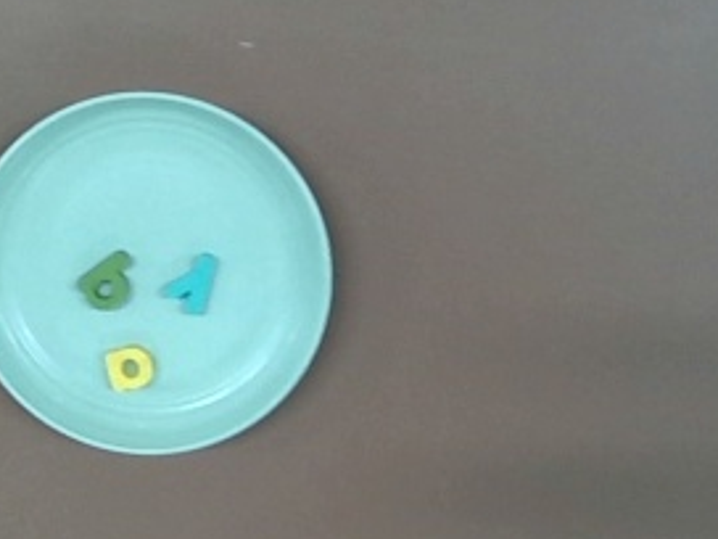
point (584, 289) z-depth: 23.2 in
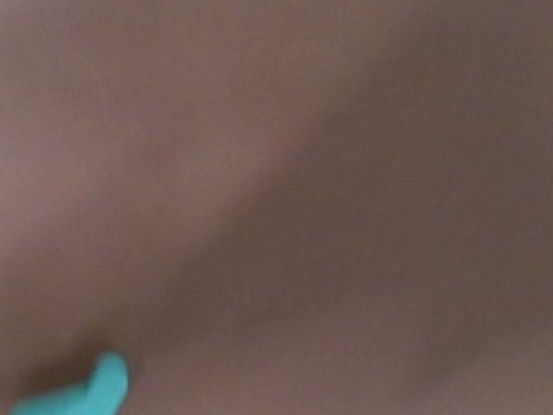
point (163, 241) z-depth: 7.4 in
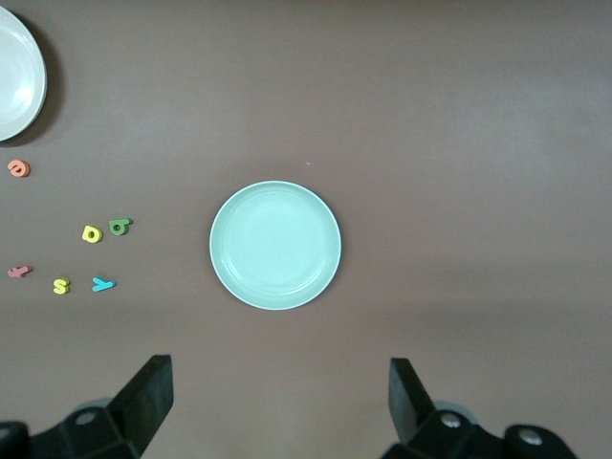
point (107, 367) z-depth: 24.3 in
